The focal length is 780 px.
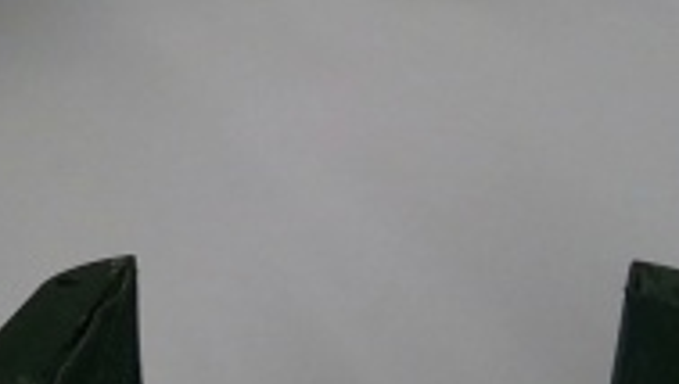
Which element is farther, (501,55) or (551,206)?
(501,55)

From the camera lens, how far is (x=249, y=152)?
9.71 inches

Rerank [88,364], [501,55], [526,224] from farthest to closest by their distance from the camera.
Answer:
[501,55] → [526,224] → [88,364]

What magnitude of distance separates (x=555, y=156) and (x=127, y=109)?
14.2cm

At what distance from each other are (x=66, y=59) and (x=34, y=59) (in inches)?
0.55

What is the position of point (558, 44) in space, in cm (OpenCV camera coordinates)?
(7.1, -4.8, 26.3)

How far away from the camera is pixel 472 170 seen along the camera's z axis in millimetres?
230

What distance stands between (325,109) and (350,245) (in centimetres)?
5.8

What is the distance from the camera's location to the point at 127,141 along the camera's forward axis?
25.8 centimetres

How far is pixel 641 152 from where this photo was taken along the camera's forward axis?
22.7 cm

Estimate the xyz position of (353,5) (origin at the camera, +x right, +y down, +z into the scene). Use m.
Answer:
(0.005, -0.068, 0.292)

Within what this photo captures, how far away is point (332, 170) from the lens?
0.779 ft

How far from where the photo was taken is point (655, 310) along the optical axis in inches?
3.57

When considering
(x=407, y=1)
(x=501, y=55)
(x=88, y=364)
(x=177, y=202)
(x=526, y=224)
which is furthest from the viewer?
(x=407, y=1)

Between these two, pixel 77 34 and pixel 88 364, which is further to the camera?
pixel 77 34

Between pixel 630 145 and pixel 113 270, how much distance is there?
6.92 inches

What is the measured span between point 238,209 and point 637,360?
0.152 meters

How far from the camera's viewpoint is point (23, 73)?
292mm

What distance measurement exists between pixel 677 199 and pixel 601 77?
0.174 feet

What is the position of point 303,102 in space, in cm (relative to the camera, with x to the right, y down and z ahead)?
(-1.2, -2.9, 26.0)

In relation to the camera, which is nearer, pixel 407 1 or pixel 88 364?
pixel 88 364

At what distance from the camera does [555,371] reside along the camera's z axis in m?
0.183

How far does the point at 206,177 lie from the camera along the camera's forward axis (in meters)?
0.242
